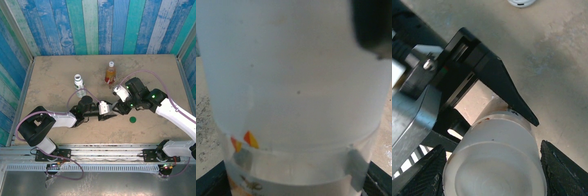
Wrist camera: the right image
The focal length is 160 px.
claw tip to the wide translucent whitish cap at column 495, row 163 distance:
0.9 in
